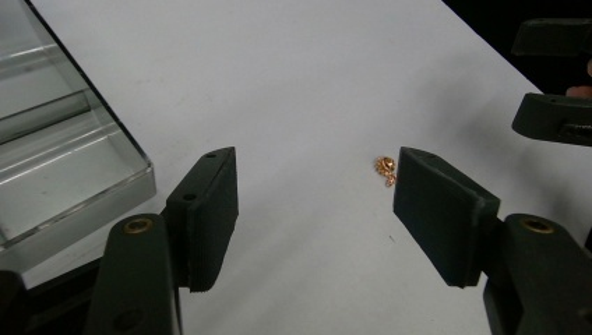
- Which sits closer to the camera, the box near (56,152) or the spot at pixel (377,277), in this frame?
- the box near (56,152)
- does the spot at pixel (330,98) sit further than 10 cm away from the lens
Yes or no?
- yes
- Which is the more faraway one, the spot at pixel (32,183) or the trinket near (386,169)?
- the trinket near (386,169)
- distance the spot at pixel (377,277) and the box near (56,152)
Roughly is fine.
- 19 cm
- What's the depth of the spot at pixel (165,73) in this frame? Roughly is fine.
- 19 cm
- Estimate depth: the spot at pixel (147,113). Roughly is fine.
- 18 cm
